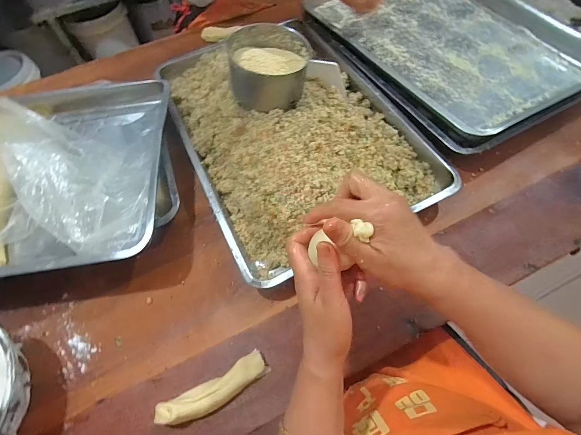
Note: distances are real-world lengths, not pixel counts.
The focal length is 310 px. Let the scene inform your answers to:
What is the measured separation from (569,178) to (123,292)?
80.5cm

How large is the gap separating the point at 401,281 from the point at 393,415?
0.197 metres

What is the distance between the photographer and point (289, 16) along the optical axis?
0.875 metres

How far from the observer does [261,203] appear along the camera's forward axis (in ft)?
1.657

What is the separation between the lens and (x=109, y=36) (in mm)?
1529

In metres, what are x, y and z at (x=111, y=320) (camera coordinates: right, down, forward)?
(-0.287, 0.165, 0.499)

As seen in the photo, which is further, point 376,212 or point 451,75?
point 451,75

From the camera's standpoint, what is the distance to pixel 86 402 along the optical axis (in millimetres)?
438

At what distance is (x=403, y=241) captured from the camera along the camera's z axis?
278mm

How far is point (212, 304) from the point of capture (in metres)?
0.496

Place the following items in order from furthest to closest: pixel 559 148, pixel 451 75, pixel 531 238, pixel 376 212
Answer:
pixel 451 75, pixel 559 148, pixel 531 238, pixel 376 212

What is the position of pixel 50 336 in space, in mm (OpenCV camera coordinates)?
(-374, 186, 483)

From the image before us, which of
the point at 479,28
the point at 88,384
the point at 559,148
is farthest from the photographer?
the point at 479,28

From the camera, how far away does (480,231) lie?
52.1 centimetres

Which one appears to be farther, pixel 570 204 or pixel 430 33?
pixel 430 33

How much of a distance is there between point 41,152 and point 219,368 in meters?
0.442

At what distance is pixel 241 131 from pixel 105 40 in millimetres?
1477

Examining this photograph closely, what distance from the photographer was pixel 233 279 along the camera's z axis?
0.506 m

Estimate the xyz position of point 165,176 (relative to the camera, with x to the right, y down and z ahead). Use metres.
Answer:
(-0.227, -0.076, 0.561)

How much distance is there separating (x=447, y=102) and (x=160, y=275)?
622mm

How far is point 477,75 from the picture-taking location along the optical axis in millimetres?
649

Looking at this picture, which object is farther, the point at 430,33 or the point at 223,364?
the point at 430,33

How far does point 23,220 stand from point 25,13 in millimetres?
1295
